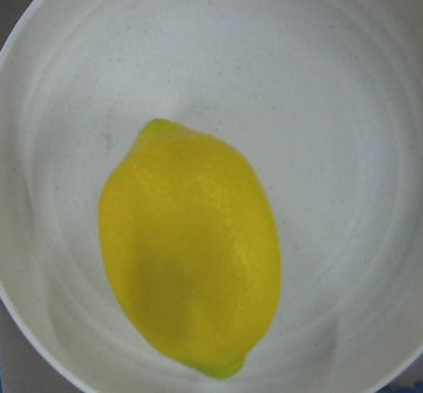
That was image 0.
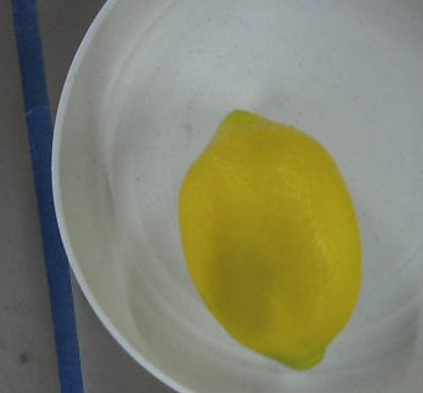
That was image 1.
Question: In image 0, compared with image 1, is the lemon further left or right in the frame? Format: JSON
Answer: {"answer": "left"}

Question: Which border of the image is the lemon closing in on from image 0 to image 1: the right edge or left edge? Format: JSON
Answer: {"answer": "right edge"}

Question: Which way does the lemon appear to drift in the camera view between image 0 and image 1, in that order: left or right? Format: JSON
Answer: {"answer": "right"}

